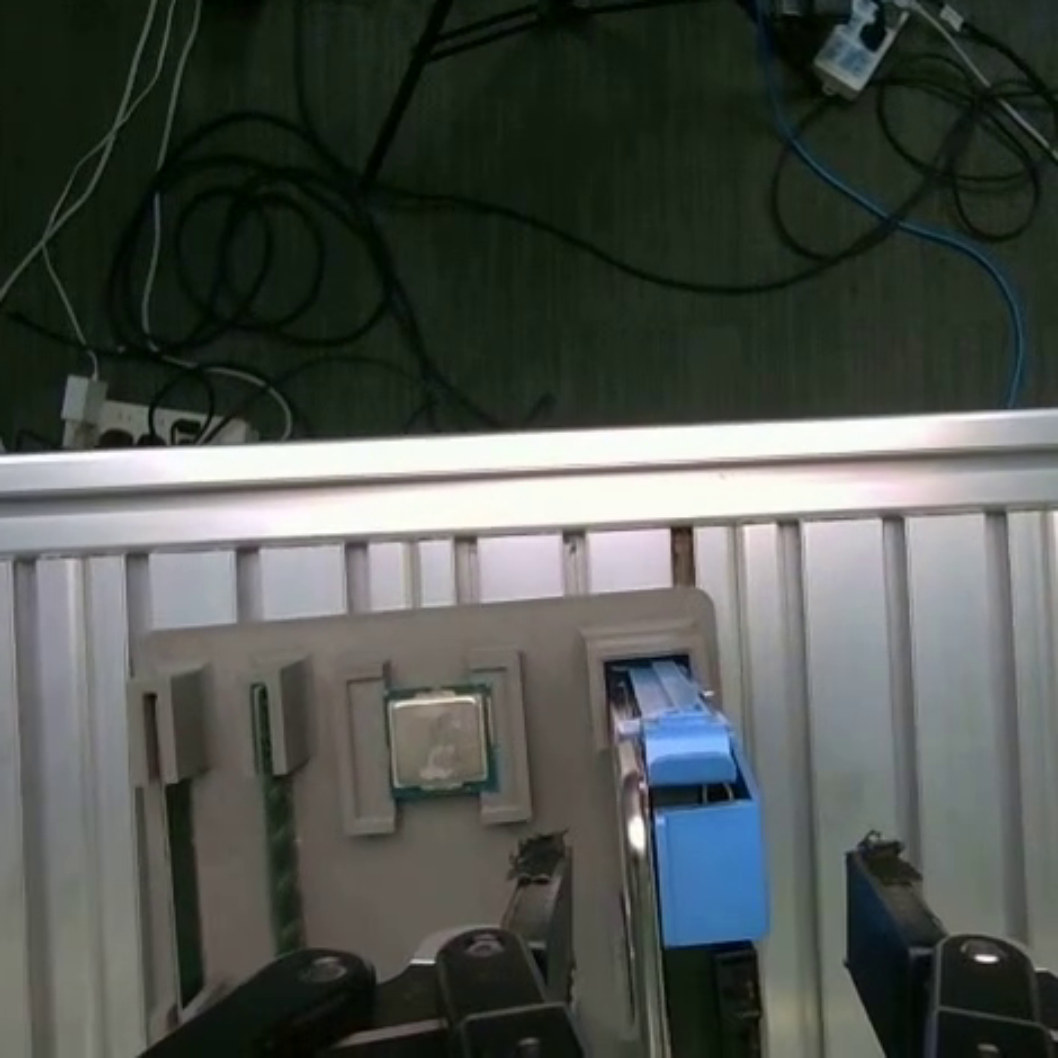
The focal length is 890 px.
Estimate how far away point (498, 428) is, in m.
1.14
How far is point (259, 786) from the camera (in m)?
0.29
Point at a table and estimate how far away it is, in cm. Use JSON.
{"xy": [1038, 651], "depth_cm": 33.3}
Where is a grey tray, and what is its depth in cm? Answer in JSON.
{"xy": [365, 651], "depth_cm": 31.2}
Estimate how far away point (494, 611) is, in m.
0.32
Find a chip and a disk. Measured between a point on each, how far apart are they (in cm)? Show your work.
Chip: pixel (440, 737), depth: about 30.2 cm
Disk: pixel (694, 825), depth: about 16.8 cm
Difference across the image: about 7.9 cm
Depth difference = 30.2 - 16.8 = 13.4 cm
Straight-line distance = sqrt(difference across the image^2 + depth difference^2) = sqrt(7.9^2 + 13.4^2) = 15.6 cm
